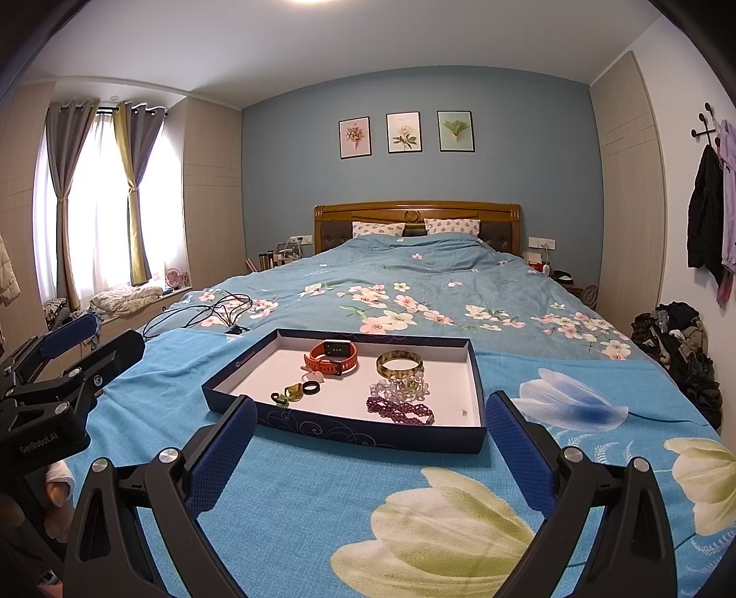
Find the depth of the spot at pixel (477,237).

2.01 m

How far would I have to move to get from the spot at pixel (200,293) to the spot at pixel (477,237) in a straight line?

1.90 m

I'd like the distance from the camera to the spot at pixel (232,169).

2.45 m

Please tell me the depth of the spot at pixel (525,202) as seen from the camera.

1.95 m

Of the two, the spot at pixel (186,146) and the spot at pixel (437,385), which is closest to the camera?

the spot at pixel (437,385)

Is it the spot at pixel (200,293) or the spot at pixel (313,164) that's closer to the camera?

the spot at pixel (200,293)

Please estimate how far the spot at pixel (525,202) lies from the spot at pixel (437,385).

2.28 m

